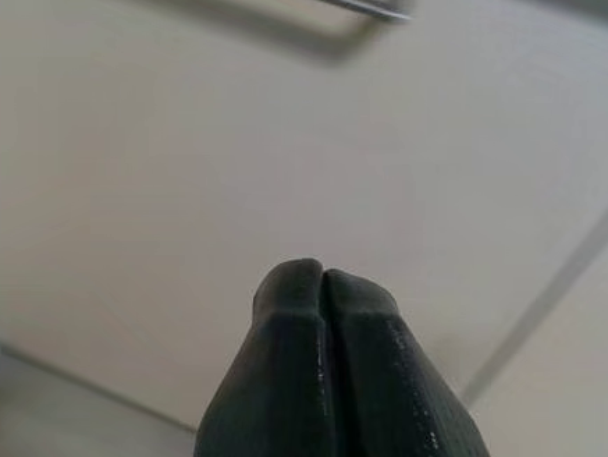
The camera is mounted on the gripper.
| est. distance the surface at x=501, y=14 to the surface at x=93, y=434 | 78.9 centimeters |
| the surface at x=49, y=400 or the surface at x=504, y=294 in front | The surface at x=504, y=294 |
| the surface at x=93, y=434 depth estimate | 83.2 centimeters |
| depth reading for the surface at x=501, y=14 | 34.4 centimeters |
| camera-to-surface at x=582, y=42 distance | 34.2 centimeters |
